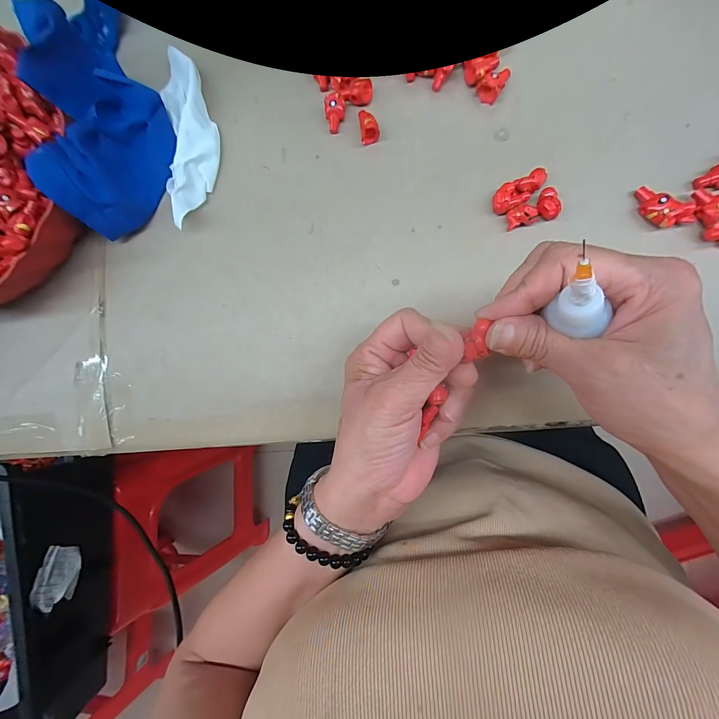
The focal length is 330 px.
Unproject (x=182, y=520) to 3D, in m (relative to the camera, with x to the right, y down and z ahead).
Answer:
(-0.569, 0.518, 1.059)

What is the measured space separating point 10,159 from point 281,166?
203 millimetres

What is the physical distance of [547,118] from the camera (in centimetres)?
24.2

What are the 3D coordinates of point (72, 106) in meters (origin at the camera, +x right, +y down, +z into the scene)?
(-0.221, -0.194, 0.254)

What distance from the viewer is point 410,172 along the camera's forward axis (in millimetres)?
259

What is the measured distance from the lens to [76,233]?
293 mm

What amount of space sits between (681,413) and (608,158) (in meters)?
0.19

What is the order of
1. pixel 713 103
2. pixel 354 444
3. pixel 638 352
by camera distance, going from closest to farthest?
pixel 638 352
pixel 354 444
pixel 713 103

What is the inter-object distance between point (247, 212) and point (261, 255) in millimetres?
39

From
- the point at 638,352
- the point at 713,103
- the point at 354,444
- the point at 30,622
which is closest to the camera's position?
the point at 638,352

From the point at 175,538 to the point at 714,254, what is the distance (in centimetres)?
131.0

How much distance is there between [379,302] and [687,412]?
0.600ft

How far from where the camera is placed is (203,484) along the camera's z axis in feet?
3.71

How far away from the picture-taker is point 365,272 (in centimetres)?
25.8

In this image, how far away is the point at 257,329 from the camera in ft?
0.89

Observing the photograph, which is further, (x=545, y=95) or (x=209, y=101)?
(x=209, y=101)

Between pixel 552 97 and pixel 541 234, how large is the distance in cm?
10.3

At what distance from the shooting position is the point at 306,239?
10.57 inches

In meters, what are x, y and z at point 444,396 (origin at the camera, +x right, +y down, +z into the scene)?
(0.050, 0.022, 0.194)

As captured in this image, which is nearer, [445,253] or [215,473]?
[445,253]

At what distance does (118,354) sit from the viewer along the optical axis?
0.926 feet

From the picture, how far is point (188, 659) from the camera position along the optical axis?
24.5 cm
